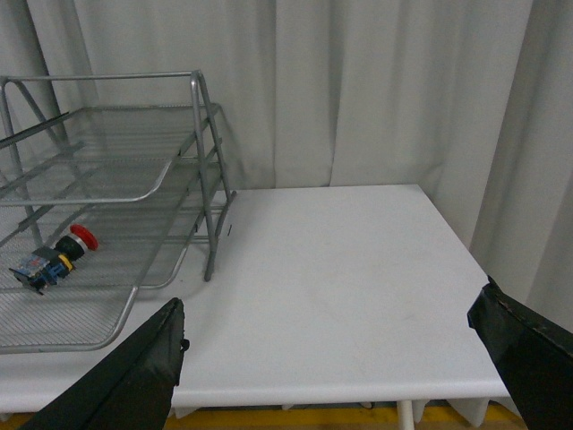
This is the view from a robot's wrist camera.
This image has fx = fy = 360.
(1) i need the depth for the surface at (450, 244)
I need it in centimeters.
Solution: 57.8 centimeters
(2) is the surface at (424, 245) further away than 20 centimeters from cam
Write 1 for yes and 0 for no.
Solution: 1
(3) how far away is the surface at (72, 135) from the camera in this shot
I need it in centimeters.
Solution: 67.9 centimeters
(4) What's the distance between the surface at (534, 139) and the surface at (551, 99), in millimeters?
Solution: 72 millimeters
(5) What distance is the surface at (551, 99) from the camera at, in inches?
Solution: 24.2 inches
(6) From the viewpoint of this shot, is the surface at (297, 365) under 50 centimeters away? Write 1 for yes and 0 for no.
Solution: 1
